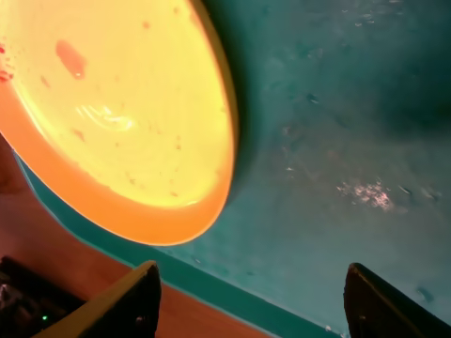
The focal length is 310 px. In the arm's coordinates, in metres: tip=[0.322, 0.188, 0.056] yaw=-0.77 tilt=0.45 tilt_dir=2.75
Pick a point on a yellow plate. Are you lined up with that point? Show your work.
Yellow plate: pixel (98, 75)
Going straight down, the gripper lands at: (307, 174)
Offset right in the picture ≈ -0.121 m
Offset up in the picture ≈ 0.032 m
Picture right, in the arm's axes = (cos(yaw), sin(yaw)) = (cos(-0.77), sin(-0.77)) = (0.718, -0.696)
Picture up, in the arm's axes = (-sin(yaw), cos(yaw)) = (0.696, 0.718)
Move = offset right × picture right + offset up × picture up = -0.121 × (0.718, -0.696) + 0.032 × (0.696, 0.718) = (-0.065, 0.107) m
New position = tip + move = (0.322, 0.188) + (-0.065, 0.107) = (0.257, 0.295) m
Distance to move = √((-0.065)² + 0.107²) = 0.125 m
Lined up (within 0.02 m)? 0.125 ≥ 0.02, so no
